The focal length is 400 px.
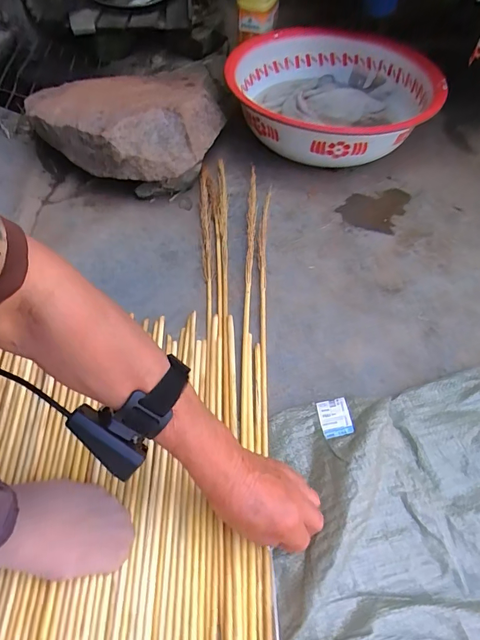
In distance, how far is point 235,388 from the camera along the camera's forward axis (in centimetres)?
48.9

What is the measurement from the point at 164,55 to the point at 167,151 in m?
0.568

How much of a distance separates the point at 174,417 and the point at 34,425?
242 millimetres

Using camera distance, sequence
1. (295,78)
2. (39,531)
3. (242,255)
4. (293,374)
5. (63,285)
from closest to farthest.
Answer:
1. (63,285)
2. (39,531)
3. (293,374)
4. (242,255)
5. (295,78)

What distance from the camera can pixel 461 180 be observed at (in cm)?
79.6

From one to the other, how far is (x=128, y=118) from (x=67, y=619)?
0.646 metres

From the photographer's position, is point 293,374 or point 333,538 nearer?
point 333,538

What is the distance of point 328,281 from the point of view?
60.7 cm

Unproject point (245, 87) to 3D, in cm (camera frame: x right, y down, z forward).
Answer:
(1.1, -47.3, 81.2)

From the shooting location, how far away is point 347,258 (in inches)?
24.79

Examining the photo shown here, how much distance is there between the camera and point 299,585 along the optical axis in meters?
0.378

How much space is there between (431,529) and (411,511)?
0.91 inches

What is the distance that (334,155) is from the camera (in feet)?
2.288

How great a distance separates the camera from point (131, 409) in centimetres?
29.6

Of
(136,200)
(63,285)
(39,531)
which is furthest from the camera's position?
(136,200)

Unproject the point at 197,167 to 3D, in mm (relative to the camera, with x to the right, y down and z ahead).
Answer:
(-74, -264, 692)

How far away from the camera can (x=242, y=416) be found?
473 millimetres

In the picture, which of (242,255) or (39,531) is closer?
(39,531)

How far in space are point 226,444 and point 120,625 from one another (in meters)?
0.193

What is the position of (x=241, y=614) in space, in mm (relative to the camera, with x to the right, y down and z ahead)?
(1, 269, 364)

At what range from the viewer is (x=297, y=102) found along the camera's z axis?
83.9 centimetres

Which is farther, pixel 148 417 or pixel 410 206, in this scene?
pixel 410 206

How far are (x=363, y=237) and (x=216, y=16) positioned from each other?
72.5cm
